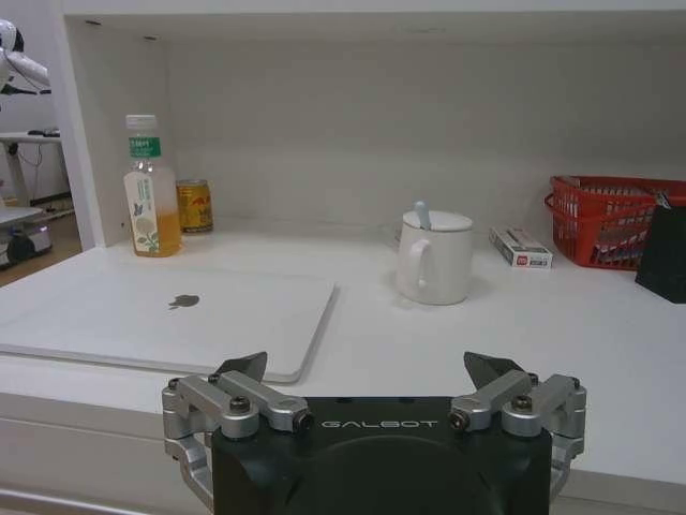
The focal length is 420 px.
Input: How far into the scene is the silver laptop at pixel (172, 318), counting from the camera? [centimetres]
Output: about 43.0 cm
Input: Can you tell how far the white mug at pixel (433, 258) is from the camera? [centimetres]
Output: about 48.0 cm
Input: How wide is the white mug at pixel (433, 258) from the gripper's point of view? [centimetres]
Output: about 8.6 cm
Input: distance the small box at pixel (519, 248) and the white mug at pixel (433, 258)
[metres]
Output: about 0.230 m
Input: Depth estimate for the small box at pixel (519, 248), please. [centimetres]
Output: about 64.0 cm
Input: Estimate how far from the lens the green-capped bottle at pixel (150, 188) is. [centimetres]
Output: about 58.9 cm
